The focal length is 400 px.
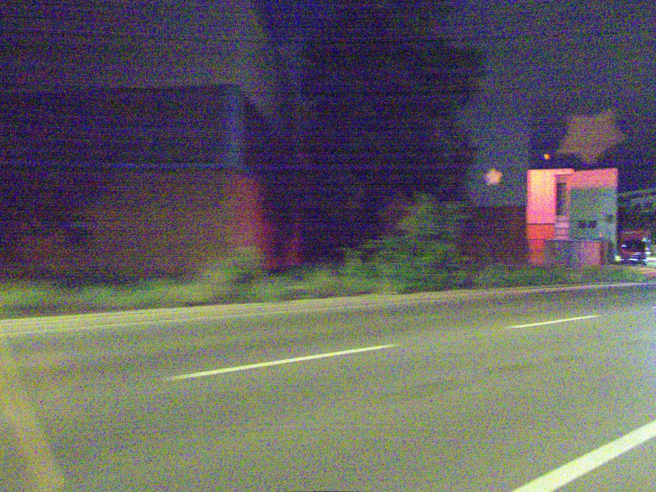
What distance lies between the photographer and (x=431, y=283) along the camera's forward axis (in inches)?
469

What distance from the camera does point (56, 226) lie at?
15452 mm

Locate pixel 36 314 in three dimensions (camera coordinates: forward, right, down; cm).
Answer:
(689, -499, 113)

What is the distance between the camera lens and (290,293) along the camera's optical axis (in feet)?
32.1

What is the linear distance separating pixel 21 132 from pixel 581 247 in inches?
1518

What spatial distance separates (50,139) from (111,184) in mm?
3089

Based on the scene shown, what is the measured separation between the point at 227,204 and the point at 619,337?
39.9 feet

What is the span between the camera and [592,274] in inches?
695

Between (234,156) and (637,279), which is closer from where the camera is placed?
(234,156)

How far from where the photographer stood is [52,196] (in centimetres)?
1556

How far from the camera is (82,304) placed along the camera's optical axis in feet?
24.5

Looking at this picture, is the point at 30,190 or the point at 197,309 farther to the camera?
the point at 30,190

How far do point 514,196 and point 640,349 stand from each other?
79.8 ft

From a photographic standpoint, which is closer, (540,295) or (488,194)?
(540,295)

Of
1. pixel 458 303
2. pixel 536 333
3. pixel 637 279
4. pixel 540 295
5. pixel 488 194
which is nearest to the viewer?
pixel 536 333

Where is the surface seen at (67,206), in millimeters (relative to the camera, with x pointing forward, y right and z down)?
(15439, -9968, -1440)

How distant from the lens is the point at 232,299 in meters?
8.84

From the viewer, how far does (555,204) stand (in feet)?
145

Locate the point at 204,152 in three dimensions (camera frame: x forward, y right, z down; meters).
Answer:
(15.08, -4.61, -3.34)

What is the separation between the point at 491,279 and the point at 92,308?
38.0ft

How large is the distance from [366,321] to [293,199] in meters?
20.1

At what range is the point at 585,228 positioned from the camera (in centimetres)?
5302

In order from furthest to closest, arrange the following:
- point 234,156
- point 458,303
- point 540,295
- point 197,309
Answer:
point 234,156 > point 540,295 > point 458,303 > point 197,309
